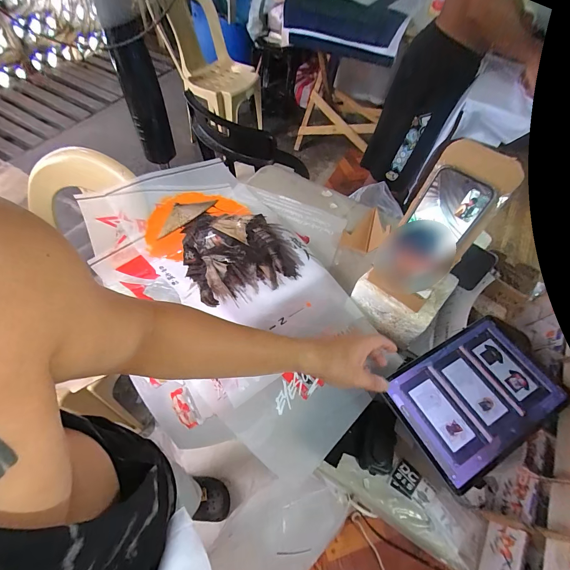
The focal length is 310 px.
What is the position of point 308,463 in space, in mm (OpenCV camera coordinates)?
(35, 275, 472)

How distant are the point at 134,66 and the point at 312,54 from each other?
1983 millimetres

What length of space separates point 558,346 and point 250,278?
0.580m

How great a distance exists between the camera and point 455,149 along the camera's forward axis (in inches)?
16.11

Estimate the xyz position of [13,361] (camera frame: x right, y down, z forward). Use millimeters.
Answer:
(-129, 37, 145)

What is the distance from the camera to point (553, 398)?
457 millimetres

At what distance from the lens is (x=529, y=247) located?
820 millimetres

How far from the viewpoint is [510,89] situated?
1.008 m

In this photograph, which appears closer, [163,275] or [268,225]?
[163,275]

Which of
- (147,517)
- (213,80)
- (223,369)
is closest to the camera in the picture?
(147,517)

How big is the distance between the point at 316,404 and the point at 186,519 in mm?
237

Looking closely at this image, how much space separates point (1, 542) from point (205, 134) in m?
1.194

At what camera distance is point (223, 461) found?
3.729ft

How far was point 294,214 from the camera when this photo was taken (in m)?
0.794

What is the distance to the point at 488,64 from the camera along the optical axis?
1.032 meters

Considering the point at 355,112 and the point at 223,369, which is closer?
the point at 223,369

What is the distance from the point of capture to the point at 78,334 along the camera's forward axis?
0.189m

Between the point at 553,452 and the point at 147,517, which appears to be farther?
the point at 553,452

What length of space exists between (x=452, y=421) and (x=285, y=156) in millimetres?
1134

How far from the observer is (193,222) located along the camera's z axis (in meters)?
0.754

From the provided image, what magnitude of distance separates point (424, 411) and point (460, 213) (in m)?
0.284

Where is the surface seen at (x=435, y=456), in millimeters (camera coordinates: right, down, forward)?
(203, 231, 413)

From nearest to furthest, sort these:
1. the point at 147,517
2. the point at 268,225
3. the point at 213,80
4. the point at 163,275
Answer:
1. the point at 147,517
2. the point at 163,275
3. the point at 268,225
4. the point at 213,80
